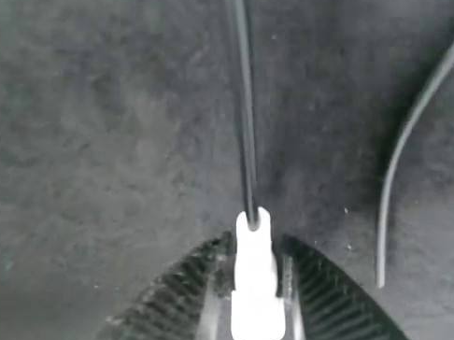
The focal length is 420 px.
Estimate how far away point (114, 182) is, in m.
0.120
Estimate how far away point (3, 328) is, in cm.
18.8
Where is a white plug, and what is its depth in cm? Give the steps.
Pixel: (257, 307)
Edge pixels: (234, 277), (277, 277)
Apparent size = 277 - 234 = 43 px
Physical size ≈ 1.2 cm
Distance = focal length · physical size / apparent size = 420 · 1.2 / 43 = 11.7 cm
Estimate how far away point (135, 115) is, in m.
0.102
